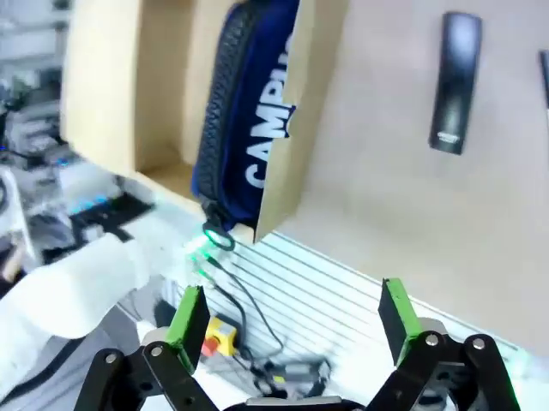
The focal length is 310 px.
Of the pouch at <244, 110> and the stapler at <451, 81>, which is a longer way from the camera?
The pouch
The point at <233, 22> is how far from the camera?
20.9 centimeters
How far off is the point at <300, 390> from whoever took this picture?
65.8 centimeters
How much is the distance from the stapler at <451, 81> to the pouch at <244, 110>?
16.2 centimeters
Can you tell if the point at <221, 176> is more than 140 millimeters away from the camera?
Yes
